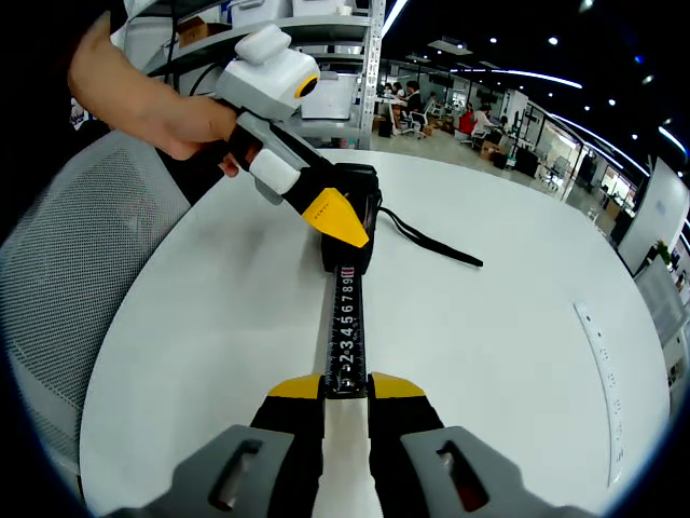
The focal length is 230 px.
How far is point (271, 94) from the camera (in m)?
0.122
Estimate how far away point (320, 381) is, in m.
0.094
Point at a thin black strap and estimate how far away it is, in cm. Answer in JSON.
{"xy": [411, 232], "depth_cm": 25.7}
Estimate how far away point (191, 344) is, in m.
0.144
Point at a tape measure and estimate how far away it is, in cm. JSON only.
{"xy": [346, 364], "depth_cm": 12.3}
